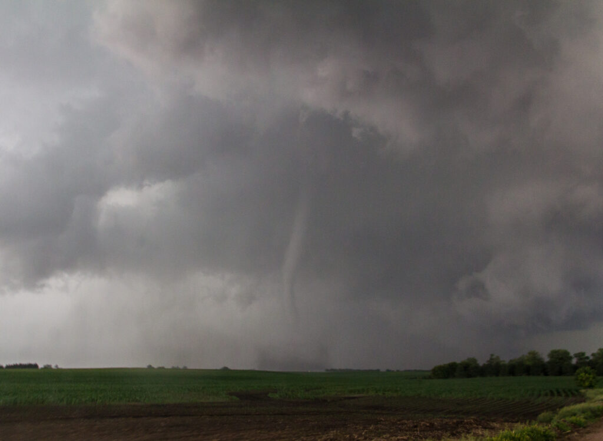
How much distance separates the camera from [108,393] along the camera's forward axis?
47844 mm

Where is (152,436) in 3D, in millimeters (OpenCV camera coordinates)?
(-8123, 11807, 21469)

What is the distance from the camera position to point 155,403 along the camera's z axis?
4003cm

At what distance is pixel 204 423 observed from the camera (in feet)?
86.0

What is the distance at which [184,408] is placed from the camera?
35.8 m

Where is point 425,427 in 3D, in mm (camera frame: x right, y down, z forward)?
(7645, 12747, 24234)

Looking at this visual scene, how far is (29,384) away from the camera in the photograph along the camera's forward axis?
187 feet

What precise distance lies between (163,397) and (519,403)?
41.5 metres

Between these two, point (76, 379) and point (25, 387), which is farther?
point (76, 379)

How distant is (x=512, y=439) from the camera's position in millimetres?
14789

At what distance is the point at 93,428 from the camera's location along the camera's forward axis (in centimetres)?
2423

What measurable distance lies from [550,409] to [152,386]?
54563 mm

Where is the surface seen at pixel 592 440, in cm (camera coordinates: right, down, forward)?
(1260, 952, 1703)

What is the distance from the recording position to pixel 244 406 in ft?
127

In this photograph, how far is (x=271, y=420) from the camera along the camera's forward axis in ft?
91.9

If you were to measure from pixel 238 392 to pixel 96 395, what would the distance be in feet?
73.4

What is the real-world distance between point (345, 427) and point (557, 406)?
29729mm

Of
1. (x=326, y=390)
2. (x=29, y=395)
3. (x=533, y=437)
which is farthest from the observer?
(x=326, y=390)

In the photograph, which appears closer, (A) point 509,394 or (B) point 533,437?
(B) point 533,437

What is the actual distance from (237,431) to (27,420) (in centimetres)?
1662

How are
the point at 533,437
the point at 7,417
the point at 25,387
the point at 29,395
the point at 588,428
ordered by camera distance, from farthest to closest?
1. the point at 25,387
2. the point at 29,395
3. the point at 7,417
4. the point at 588,428
5. the point at 533,437

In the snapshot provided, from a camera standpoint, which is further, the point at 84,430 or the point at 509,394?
the point at 509,394

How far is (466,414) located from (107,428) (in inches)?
1069
